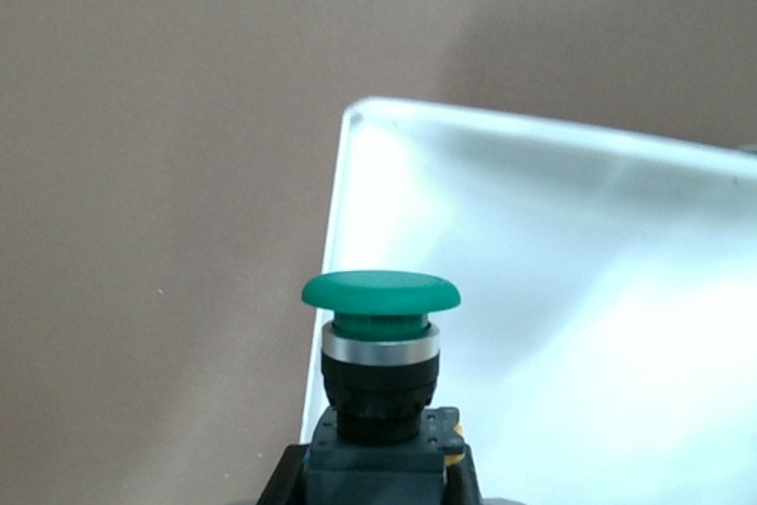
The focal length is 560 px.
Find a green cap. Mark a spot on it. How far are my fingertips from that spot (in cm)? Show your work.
Where the fingertips would meet: at (377, 472), depth: about 16.4 cm
Green cap: at (382, 294), depth: about 13.8 cm
Ahead = object depth - fingertip depth = 13.8 - 16.4 = -2.6 cm
Right of the fingertips: about 0.3 cm
Down from the fingertips: about -5.4 cm
Total distance = sqrt(ahead^2 + right^2 + down^2) = sqrt((-2.6)^2 + 0.3^2 + (-5.4)^2) = 6.0 cm
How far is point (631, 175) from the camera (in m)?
0.251
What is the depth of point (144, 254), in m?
0.294
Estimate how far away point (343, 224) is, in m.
0.272
